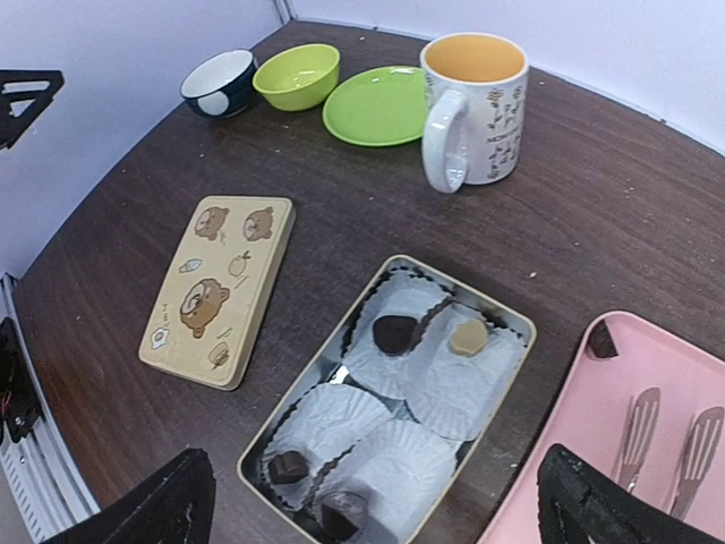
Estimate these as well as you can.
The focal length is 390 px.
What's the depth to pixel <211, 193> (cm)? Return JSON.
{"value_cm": 41.5}
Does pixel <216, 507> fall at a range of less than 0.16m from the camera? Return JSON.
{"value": false}
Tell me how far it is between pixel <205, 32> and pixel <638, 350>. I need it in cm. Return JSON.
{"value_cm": 77.7}
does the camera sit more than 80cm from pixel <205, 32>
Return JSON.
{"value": false}
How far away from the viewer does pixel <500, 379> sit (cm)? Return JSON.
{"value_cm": 25.8}
